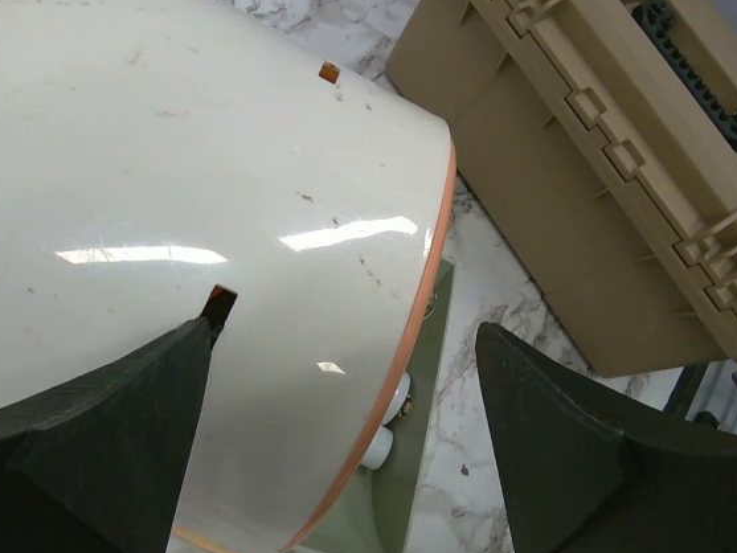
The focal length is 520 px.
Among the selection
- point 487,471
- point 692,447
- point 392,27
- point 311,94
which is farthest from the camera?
point 392,27

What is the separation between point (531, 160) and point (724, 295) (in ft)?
0.624

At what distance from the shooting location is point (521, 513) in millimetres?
110

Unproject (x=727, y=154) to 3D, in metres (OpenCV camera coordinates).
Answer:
(0.265, -0.090, 0.379)

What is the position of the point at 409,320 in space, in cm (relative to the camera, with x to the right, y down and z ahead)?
(1.4, 1.5, 17.3)

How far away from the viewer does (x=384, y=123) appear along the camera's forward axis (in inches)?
7.84

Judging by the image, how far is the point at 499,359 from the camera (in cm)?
12.6

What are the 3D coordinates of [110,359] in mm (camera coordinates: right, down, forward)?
(-73, 23, 145)

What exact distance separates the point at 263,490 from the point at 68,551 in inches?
3.72

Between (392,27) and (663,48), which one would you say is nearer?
(663,48)

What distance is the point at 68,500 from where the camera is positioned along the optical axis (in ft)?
0.256

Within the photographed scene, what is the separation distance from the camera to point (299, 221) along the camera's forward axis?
0.165m

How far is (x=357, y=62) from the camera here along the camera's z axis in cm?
56.0

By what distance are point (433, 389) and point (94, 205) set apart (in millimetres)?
257

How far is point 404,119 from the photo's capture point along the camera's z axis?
208 mm

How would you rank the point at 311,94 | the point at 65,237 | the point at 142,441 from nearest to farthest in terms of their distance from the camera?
the point at 142,441 < the point at 65,237 < the point at 311,94

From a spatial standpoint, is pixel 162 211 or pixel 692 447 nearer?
pixel 692 447

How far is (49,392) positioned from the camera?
0.092m

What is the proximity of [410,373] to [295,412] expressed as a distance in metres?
0.231

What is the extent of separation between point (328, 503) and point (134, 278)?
0.096 metres

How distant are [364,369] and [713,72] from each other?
1.480 ft

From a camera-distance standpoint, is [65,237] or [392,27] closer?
[65,237]

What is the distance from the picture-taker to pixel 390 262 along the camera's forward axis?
172 mm
